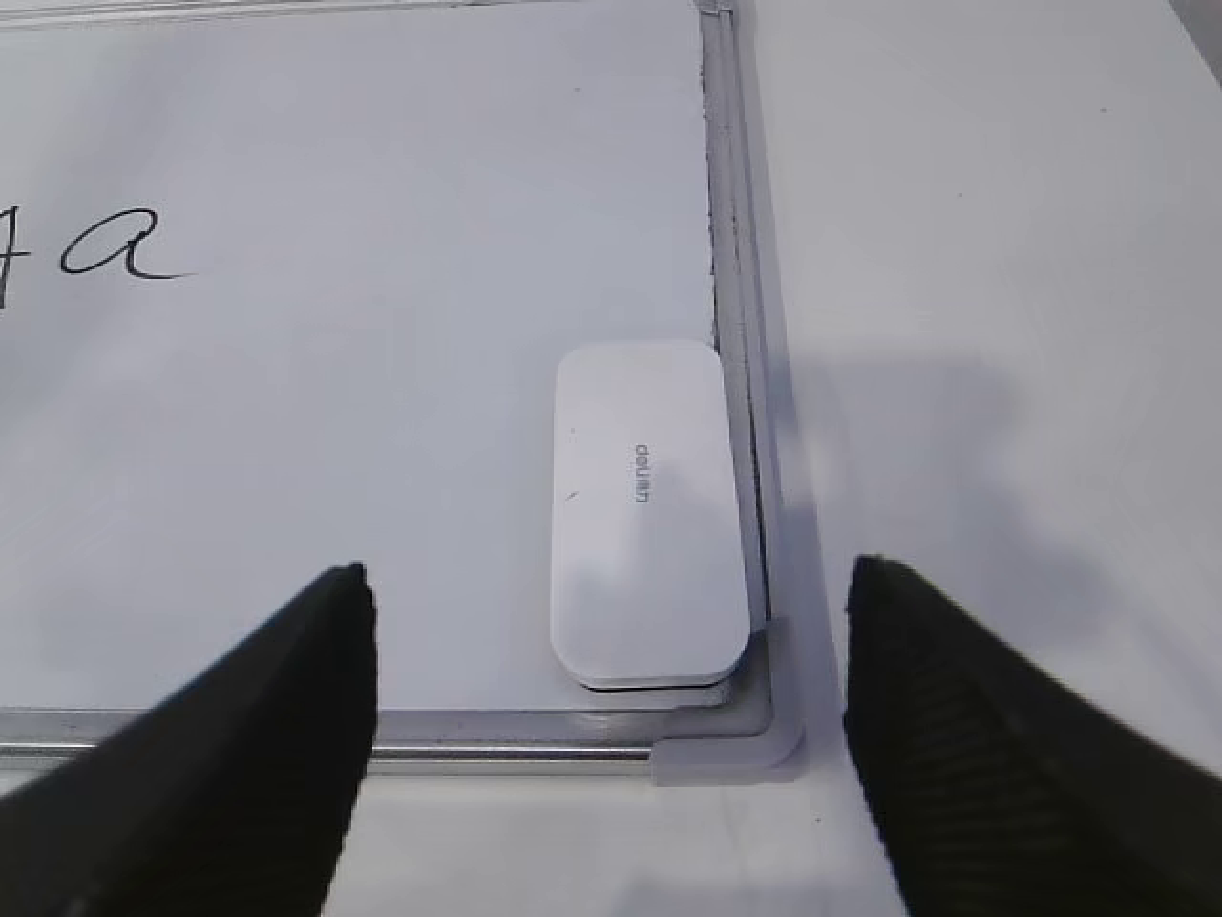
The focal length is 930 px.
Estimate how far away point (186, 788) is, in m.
0.072
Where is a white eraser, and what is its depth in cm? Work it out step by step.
Pixel: (652, 612)
Edges: (553, 519), (738, 510)
Size in pixels = √((738 − 553)² + (519 − 510)²) = 185 px
True size ≈ 6.2 cm
Distance from the camera = focal length × true size / size in pixels = 930 × 6.2 / 185 = 31.2 cm
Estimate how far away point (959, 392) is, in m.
0.372
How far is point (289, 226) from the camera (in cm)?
44.4
